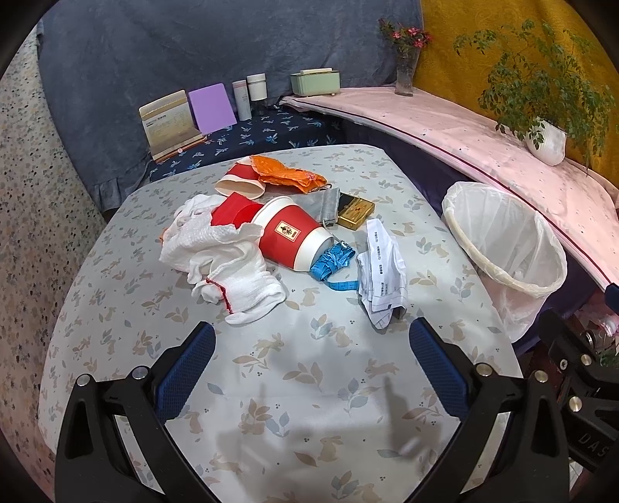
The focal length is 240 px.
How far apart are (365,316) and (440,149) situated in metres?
0.433

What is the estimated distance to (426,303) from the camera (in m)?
0.225

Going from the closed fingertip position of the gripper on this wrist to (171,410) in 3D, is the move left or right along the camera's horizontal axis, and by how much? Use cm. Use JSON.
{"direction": "left", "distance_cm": 4.9}

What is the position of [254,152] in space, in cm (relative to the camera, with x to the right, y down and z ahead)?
(-17.6, -31.0, 68.8)

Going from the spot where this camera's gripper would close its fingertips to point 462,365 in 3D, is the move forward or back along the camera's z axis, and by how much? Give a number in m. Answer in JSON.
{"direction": "back", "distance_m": 0.064}

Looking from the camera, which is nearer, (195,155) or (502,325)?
(502,325)

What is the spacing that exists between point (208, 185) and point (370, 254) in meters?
0.361

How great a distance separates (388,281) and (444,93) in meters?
1.223

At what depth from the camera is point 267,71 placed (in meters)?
0.820

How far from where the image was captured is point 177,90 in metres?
0.698

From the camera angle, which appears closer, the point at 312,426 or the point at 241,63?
the point at 312,426

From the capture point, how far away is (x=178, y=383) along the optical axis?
68mm

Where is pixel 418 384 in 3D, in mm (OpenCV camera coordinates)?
(94, 116, 169)

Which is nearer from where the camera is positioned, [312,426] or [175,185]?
[312,426]

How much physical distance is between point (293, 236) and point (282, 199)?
6.0cm

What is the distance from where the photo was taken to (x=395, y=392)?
0.168m

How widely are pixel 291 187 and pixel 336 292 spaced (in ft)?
0.712

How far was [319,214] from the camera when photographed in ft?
1.017

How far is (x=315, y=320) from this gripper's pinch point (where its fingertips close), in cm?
10.1

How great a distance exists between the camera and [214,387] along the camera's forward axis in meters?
0.180

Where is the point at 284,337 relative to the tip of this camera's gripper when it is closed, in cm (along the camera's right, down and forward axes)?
(-2.4, 4.7, 8.6)

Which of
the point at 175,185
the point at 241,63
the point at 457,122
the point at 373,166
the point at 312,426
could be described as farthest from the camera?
the point at 241,63

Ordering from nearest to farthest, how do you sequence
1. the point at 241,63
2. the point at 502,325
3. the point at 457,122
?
the point at 502,325 < the point at 457,122 < the point at 241,63

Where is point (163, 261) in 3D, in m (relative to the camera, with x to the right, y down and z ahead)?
(-0.165, 0.011, 0.231)

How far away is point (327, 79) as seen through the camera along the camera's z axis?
798mm

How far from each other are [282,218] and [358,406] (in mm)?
208

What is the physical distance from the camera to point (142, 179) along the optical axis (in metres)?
0.779
